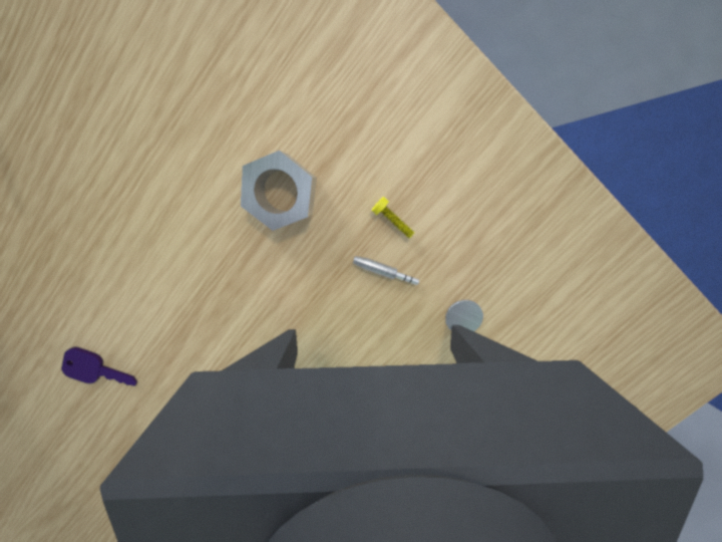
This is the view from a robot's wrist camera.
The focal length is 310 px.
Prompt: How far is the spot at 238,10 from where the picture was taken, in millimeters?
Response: approx. 139mm

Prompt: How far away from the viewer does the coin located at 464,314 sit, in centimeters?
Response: approx. 17.8cm

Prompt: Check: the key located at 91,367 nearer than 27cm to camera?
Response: yes

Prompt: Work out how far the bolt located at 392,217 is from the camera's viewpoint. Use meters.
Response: approx. 0.158m

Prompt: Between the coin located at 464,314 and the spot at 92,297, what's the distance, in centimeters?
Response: approx. 21.4cm

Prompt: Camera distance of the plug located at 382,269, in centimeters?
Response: approx. 16.6cm

